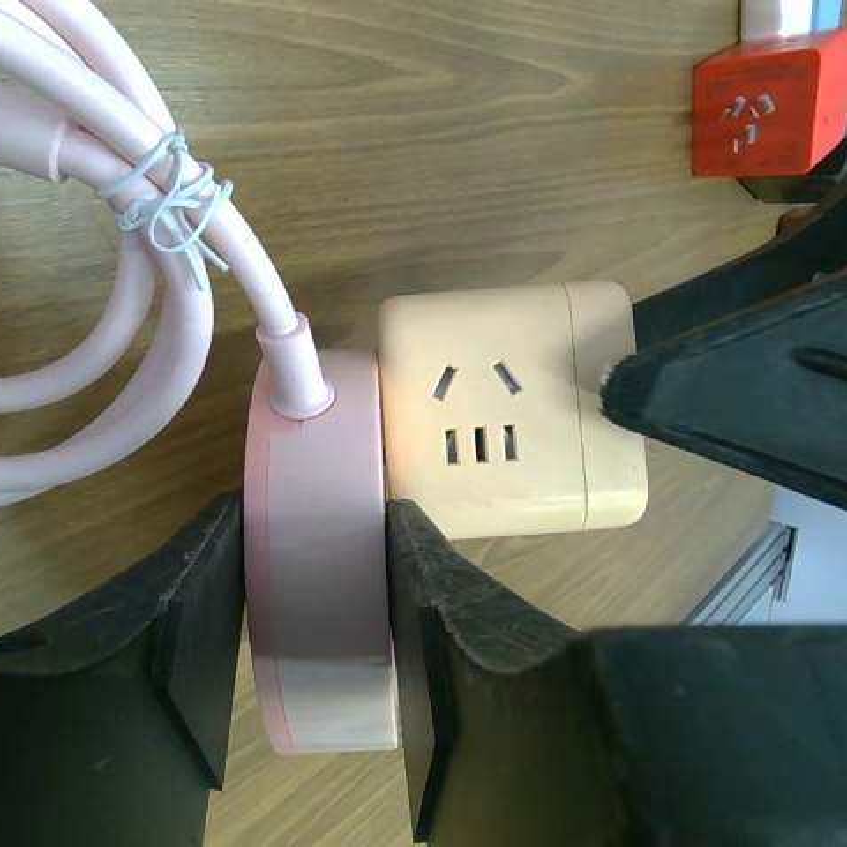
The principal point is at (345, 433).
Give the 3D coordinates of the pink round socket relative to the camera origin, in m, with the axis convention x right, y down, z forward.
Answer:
(-0.006, 0.023, 0.133)
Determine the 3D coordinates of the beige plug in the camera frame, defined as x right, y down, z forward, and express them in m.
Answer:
(0.033, 0.003, 0.144)
